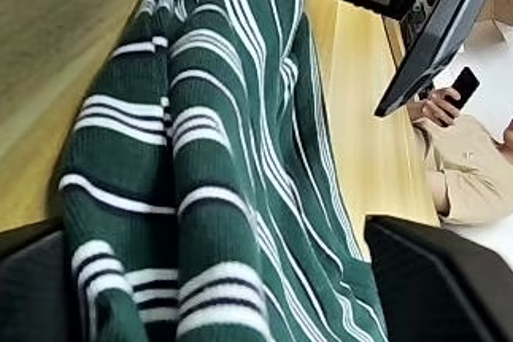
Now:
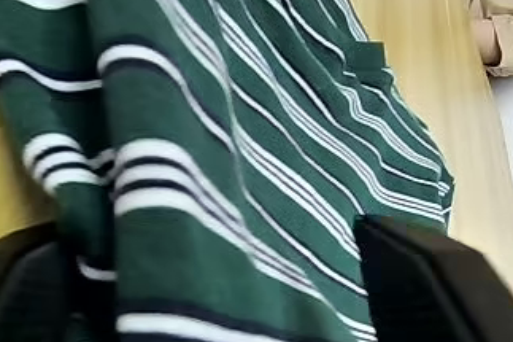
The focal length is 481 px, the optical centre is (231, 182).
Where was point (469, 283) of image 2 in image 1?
on the gripper
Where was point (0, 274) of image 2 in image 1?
on the gripper
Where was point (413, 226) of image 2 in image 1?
on the gripper
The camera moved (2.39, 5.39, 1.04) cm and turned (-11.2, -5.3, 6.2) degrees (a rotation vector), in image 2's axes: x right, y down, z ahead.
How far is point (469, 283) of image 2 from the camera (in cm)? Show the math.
In image 1: it moves with the camera, so can't triangulate
Depth by eye ~ 6.6 cm
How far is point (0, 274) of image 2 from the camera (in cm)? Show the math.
In image 1: it moves with the camera, so can't triangulate
Depth by eye ~ 7.4 cm
